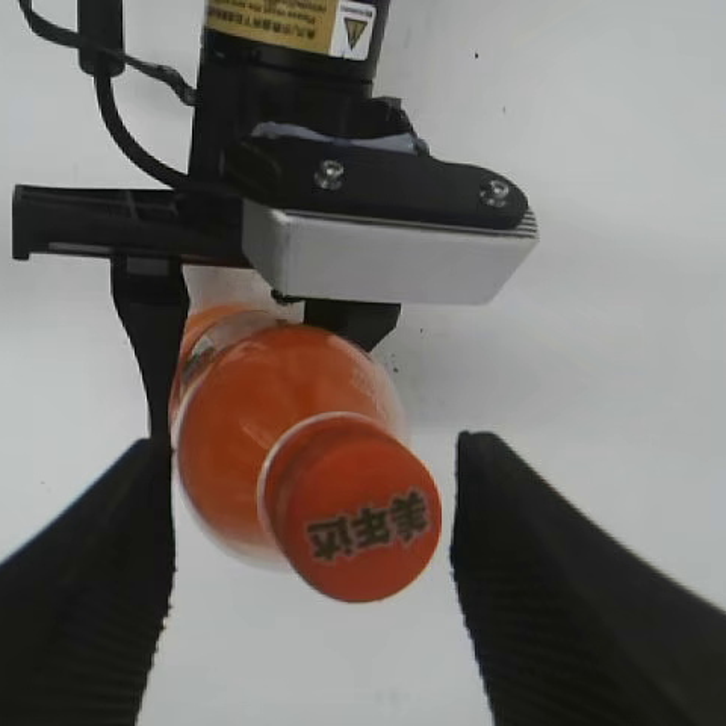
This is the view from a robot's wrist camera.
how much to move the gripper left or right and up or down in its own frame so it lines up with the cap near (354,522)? 0.008 m right, then 0.027 m down
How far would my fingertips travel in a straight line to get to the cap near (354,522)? approximately 0.038 m
